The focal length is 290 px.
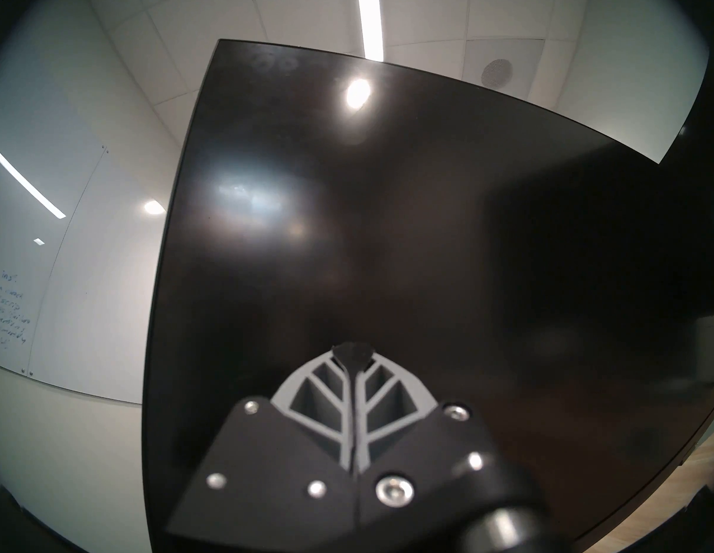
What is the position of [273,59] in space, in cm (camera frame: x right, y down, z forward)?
(-5.9, -15.3, 18.2)

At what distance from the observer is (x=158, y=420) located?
0.324 ft

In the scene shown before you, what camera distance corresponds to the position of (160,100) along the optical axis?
1.725 metres

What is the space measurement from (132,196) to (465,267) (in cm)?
198.5

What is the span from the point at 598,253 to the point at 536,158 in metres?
0.089

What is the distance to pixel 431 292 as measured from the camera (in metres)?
0.150

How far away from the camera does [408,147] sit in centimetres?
18.2

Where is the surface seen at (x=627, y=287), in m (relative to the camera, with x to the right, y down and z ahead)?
(0.213, 0.009, 0.194)

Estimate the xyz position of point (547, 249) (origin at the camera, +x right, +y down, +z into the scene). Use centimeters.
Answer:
(12.8, -1.8, 18.2)

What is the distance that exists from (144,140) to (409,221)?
225.4 centimetres

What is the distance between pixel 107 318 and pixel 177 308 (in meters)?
1.576

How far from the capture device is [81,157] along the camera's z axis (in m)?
1.138

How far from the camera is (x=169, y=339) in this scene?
11.0 cm

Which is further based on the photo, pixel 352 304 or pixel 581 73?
pixel 581 73

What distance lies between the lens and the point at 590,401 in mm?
151

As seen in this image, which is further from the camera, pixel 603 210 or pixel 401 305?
pixel 603 210

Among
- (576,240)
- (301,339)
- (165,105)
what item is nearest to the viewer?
(301,339)

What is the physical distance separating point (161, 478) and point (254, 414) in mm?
64

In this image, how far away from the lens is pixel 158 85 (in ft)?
5.344

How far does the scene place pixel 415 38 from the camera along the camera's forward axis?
1.597 metres

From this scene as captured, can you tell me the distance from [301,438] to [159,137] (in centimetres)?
247.6

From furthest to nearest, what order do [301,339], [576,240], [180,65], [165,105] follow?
[165,105] > [180,65] > [576,240] > [301,339]

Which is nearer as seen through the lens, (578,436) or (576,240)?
(578,436)
